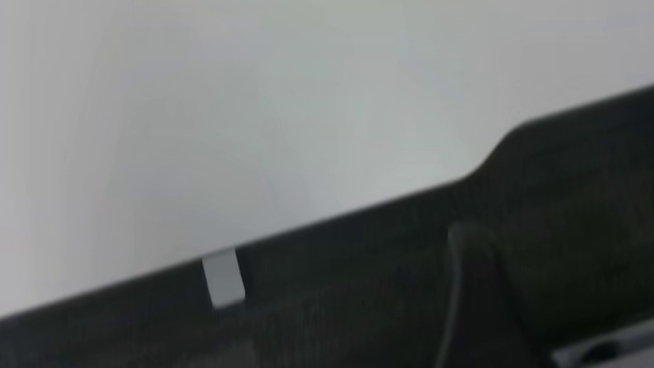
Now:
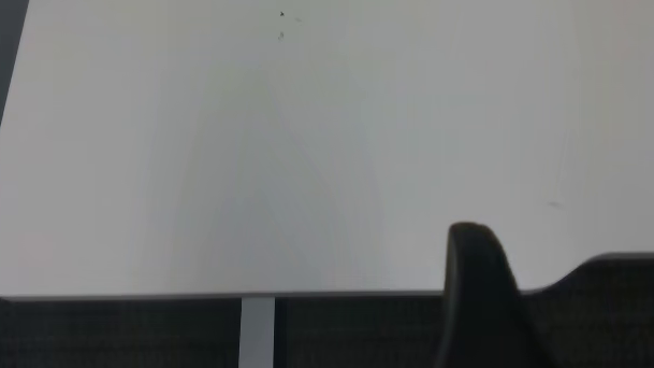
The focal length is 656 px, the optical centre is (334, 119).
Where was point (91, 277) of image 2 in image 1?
[11, 291]
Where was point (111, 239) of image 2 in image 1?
[19, 247]
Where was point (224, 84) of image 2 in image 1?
[93, 49]
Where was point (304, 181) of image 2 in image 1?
[208, 132]
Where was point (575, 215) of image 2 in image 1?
[484, 96]
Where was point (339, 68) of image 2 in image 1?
[214, 1]
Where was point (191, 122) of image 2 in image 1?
[68, 100]
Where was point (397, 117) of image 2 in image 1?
[288, 40]
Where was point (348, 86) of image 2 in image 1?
[228, 19]
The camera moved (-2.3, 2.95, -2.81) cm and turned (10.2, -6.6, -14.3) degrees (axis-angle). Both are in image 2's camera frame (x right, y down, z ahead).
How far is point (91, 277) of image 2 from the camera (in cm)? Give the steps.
In image 1: (11, 291)
Lens distortion: small
With the camera's turn undone = (11, 291) rotated by (-10.2, 6.6, 14.3) degrees = (40, 331)
Parallax in y = 331 - 277 = 54 px
Pixels from centre = 331 - 119 = 212 px
Depth = (focal length * move down - pixels from centre * move ahead) / parallax = (656 * 2.95 - 212 * (-2.81)) / 54 = (1935.2 - (-595.72)) / 54 = 2530.92 / 54 = 46.9 cm
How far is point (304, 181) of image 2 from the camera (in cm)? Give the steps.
In image 1: (208, 132)
Lens distortion: small
With the camera's turn undone = (208, 132) rotated by (-10.2, 6.6, 14.3) degrees = (269, 226)
Parallax in y = 226 - 181 = 45 px
Pixels from centre = 226 - 119 = 107 px
Depth = (focal length * move down - pixels from centre * move ahead) / parallax = (656 * 2.95 - 107 * (-2.81)) / 45 = (1935.2 - (-300.67)) / 45 = 2235.87 / 45 = 49.7 cm
